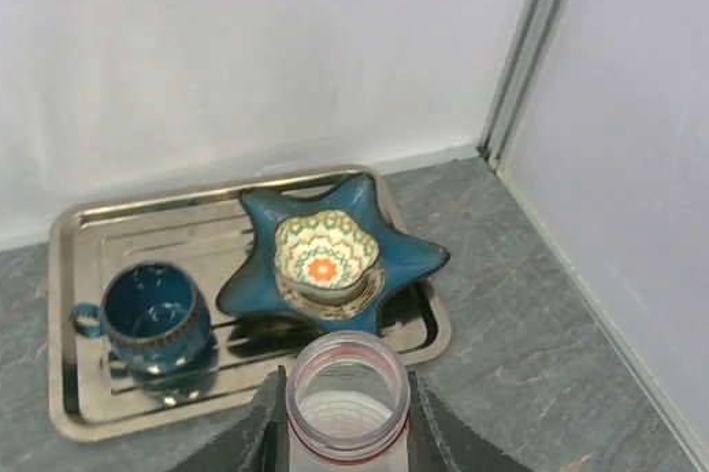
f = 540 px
[request] For the shortest reach from an image edge to the dark blue ceramic cup, should the arm enter from the right or left edge?
[reply] left
[request] In a selfie-style mirrored version of this photo, is the dark blue ceramic cup on the left side?
[reply] no
